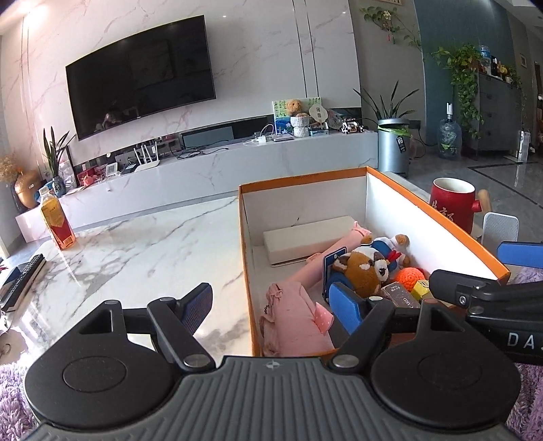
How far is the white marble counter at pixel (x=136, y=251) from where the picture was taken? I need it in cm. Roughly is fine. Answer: 47
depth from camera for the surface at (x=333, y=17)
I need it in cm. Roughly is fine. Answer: 135
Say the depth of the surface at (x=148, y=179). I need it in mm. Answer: 1455
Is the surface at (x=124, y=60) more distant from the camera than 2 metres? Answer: no
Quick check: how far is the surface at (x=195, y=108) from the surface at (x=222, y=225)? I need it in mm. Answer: 1352
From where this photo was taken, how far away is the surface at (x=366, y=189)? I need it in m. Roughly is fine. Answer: 0.39
